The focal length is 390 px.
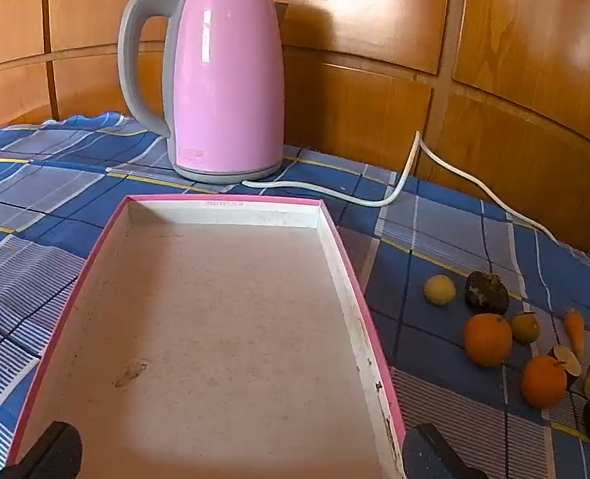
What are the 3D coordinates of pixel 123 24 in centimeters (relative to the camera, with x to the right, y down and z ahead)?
(-17.1, -24.5, 34.4)

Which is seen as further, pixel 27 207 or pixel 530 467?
pixel 27 207

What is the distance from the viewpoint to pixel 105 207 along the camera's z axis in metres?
0.38

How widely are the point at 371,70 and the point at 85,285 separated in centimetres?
48.0

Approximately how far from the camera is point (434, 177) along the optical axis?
55.6cm

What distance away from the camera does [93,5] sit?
0.58 m

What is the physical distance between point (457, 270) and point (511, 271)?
8.5 centimetres

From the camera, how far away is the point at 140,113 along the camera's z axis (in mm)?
408

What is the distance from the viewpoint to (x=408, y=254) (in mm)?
371

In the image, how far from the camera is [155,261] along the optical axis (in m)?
0.30

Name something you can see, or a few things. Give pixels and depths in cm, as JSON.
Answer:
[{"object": "pink kettle", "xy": [223, 78], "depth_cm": 39.1}, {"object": "pink-rimmed empty tray", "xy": [365, 328], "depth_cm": 23.1}]

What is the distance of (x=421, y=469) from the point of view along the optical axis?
0.09 meters

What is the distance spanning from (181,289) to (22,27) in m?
0.83

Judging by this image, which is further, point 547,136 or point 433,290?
point 547,136

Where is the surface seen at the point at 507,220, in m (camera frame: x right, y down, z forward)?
(0.289, -0.038, 0.470)

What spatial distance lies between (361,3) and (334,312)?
45.1 cm

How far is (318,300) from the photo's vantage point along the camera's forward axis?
0.28m

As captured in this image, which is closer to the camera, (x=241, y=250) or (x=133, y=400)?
(x=133, y=400)
